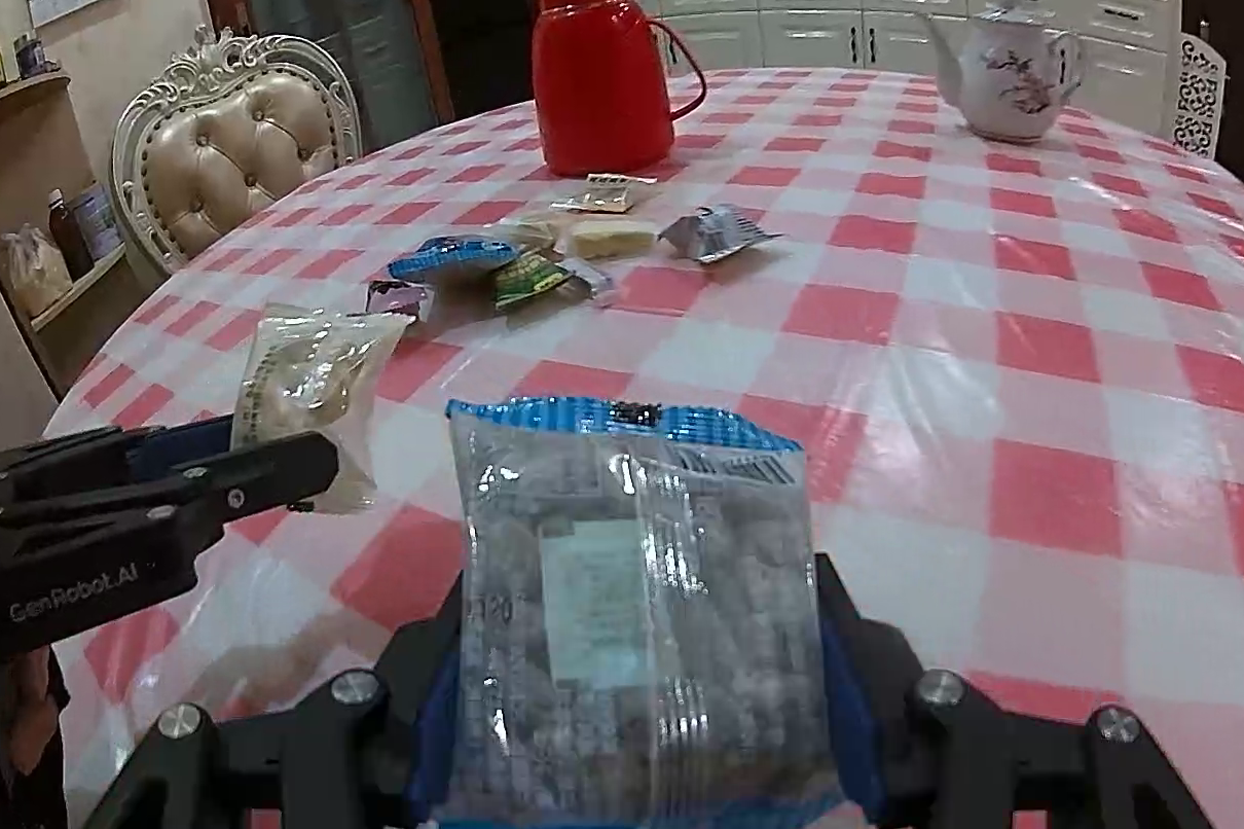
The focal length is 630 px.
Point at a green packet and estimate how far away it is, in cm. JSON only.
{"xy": [528, 276], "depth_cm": 37.8}
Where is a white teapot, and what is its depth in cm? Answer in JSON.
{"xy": [1014, 72], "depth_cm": 50.5}
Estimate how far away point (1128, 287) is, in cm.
31.0
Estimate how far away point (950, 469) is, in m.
0.225
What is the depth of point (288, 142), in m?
1.017
